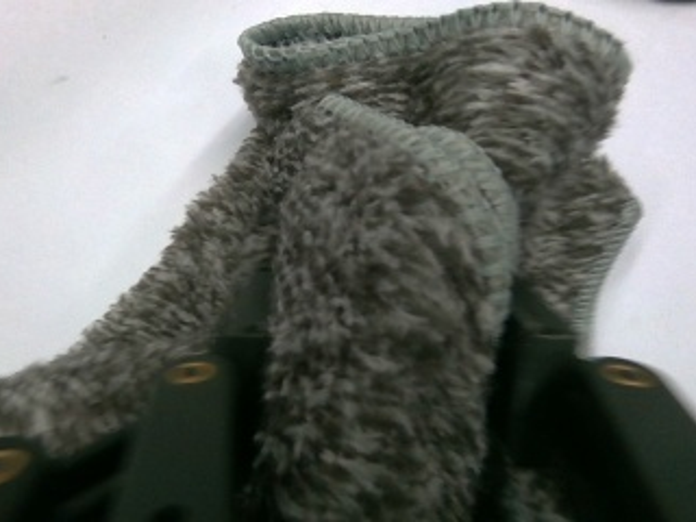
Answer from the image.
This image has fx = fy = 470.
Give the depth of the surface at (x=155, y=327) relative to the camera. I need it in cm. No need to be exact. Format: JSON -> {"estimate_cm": 10}
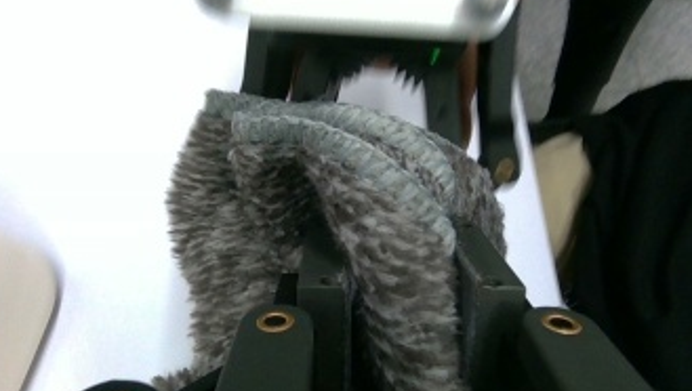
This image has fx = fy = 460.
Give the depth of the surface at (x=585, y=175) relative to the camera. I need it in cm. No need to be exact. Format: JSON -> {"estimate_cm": 38}
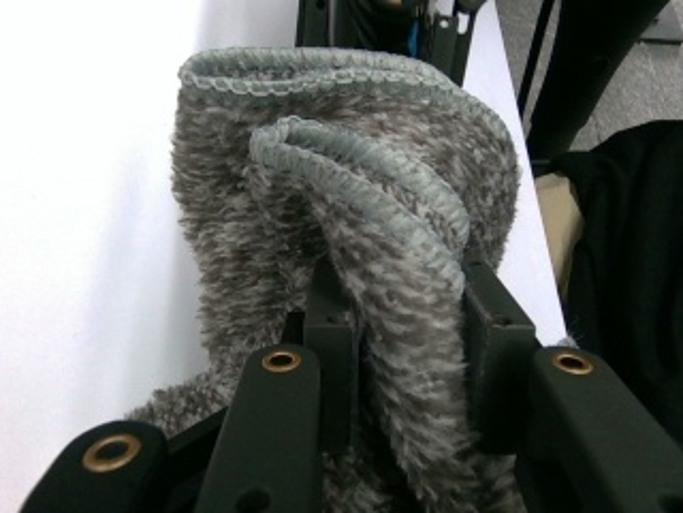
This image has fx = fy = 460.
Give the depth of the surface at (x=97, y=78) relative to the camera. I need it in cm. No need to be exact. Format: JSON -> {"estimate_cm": 24}
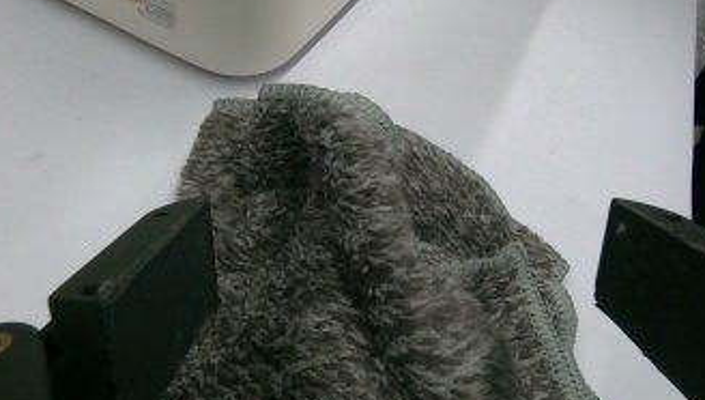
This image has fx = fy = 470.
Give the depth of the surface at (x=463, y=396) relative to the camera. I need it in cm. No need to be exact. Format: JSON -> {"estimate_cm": 10}
